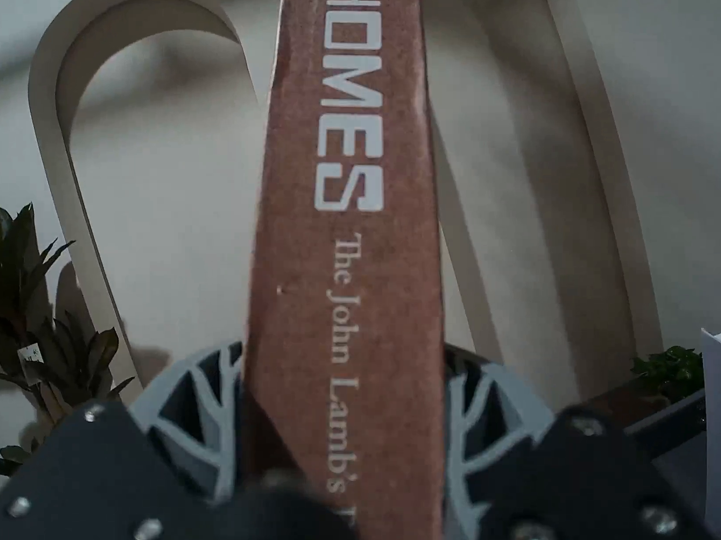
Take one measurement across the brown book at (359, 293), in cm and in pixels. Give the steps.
Real size ~ 4.6 cm
Endpoints: (251, 293), (441, 293)
Size in the image = 441 - 251 = 190 px
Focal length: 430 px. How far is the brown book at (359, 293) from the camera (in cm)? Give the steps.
Distance = focal length * real size / size in the image = 430 * 4.6 / 190 = 10.4 cm
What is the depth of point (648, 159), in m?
1.564
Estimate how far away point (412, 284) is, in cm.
10.3
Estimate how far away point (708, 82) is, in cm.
157.4
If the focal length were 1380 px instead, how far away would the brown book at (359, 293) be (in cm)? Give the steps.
Distance = focal length * real size / size in the image = 1380 * 4.6 / 190 = 33.4 cm
